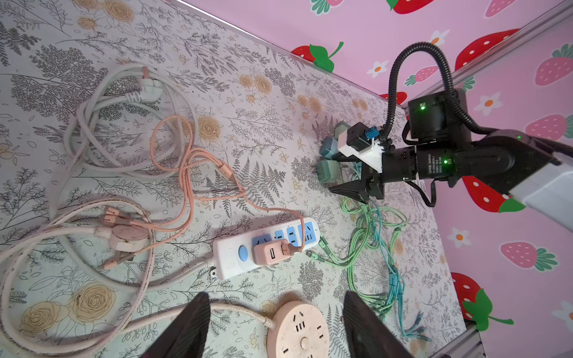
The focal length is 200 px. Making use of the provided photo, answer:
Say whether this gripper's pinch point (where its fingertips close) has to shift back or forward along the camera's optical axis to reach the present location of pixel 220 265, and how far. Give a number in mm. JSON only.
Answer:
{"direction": "forward", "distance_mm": 182}

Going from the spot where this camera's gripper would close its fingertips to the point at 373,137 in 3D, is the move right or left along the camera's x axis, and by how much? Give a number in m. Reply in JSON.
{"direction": "right", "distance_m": 0.156}

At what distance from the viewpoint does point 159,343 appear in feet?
0.211

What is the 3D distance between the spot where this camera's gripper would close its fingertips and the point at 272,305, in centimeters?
26.6

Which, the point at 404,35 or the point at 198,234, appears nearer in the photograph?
the point at 198,234

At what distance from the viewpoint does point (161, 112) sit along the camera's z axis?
0.318m

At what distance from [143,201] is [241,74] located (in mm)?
299

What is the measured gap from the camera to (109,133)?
27.6 centimetres

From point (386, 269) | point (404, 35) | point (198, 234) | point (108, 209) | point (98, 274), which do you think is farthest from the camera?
point (404, 35)

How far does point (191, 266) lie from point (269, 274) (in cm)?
12.4

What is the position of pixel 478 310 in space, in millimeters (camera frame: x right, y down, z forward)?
(617, 350, 613)

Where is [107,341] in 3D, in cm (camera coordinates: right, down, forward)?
(-18.5, 15.5, 21.6)

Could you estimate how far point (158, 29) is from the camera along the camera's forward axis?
1.160 ft

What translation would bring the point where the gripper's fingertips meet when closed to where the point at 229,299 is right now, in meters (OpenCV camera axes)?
(-0.072, 0.104, 0.205)

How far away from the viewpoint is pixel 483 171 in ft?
0.864

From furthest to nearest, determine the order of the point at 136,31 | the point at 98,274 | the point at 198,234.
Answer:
the point at 136,31
the point at 198,234
the point at 98,274

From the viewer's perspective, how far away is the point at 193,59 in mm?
372

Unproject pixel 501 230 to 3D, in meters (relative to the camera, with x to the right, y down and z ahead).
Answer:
(0.649, 0.114, 0.580)

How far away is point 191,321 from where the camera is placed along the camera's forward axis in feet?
0.243

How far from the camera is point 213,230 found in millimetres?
312

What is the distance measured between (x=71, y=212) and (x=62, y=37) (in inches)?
9.37

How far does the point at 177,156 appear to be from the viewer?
1.025 feet

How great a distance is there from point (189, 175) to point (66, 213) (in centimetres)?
13.4

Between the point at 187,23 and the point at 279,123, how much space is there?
247 millimetres

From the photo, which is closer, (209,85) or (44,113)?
(44,113)

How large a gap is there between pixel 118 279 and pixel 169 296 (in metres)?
0.063

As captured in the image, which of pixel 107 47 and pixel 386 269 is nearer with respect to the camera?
pixel 107 47
